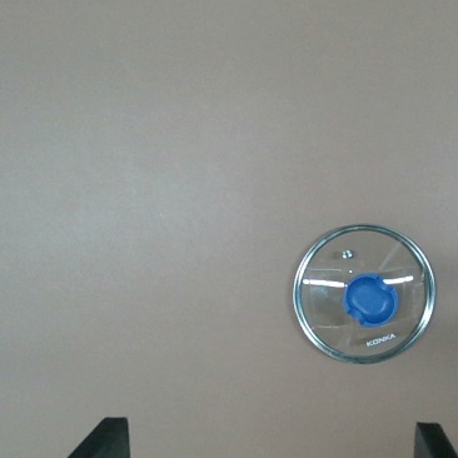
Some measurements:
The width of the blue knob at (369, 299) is 63 millimeters.
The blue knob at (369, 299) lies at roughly 547 millimeters from the camera.
